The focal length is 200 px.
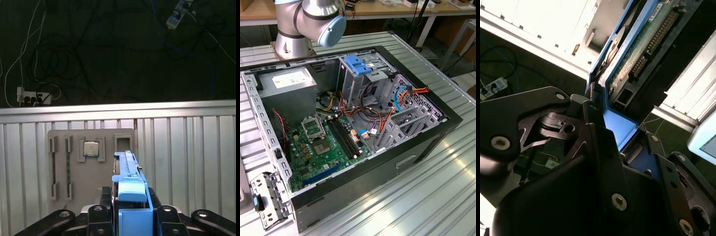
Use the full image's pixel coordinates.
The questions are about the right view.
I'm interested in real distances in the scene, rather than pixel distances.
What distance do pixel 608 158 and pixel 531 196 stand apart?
3.3cm

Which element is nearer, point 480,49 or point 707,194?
point 707,194

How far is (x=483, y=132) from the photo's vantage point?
0.068 m

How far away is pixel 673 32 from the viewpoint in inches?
4.32

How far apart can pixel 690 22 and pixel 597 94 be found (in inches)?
2.84

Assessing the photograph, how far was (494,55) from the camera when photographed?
4.151 feet

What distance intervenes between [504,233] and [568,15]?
0.426m

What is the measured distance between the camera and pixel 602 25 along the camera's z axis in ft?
1.327

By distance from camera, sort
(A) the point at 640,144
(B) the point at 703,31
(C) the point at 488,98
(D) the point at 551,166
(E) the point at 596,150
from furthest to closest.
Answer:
1. (D) the point at 551,166
2. (C) the point at 488,98
3. (A) the point at 640,144
4. (B) the point at 703,31
5. (E) the point at 596,150

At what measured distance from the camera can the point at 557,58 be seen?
17.53 inches

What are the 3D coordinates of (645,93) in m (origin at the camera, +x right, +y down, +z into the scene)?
(0.029, -0.015, 0.126)

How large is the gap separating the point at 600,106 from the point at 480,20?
1.357 ft

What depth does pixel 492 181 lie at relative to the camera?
0.067 m

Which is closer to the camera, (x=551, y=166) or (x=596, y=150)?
(x=596, y=150)

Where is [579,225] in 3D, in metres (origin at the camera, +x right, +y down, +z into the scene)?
(-0.006, 0.032, 0.060)

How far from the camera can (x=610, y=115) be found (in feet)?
0.414

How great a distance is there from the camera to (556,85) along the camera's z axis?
137.3 centimetres
